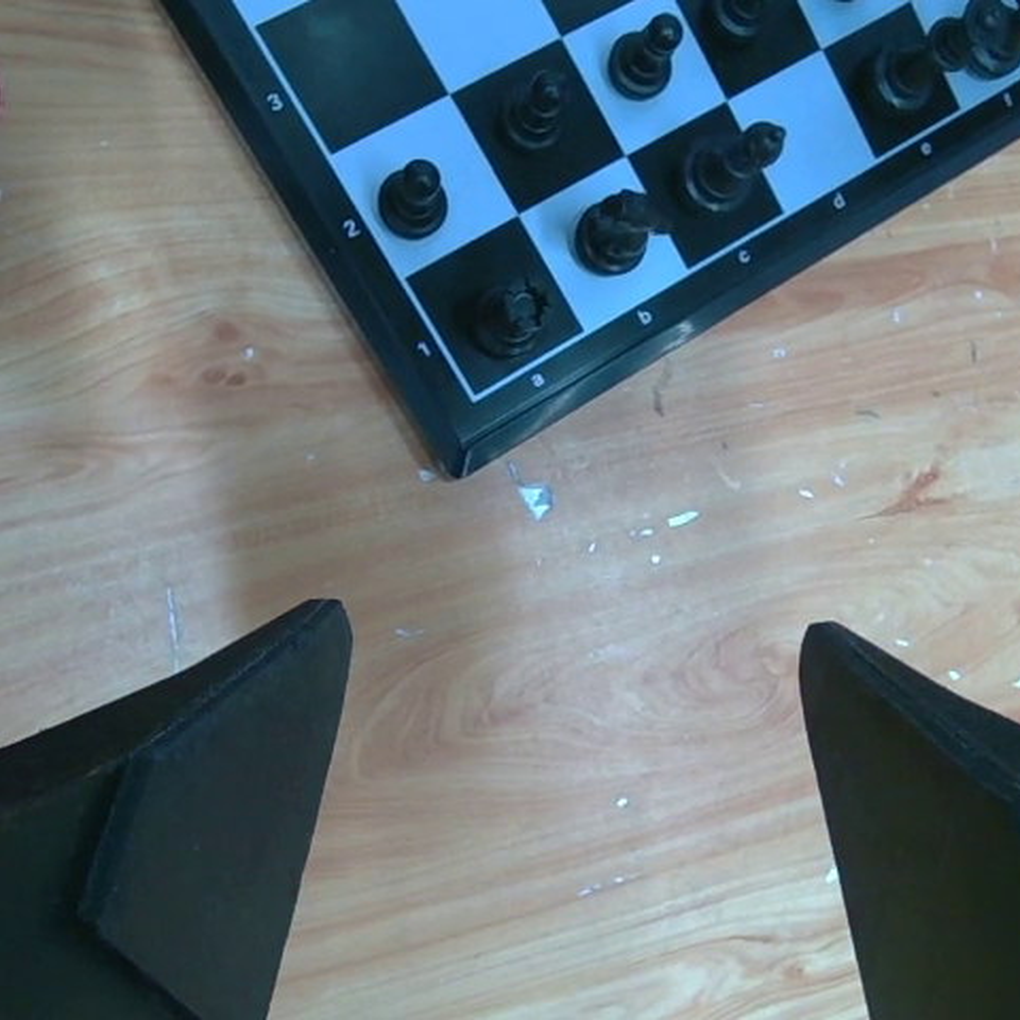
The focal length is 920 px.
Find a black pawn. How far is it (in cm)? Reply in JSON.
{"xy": [411, 196], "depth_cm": 19.7}
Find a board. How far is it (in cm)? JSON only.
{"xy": [368, 86], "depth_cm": 20.9}
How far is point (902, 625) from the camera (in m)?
0.271
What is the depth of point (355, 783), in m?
0.230
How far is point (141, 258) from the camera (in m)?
0.213
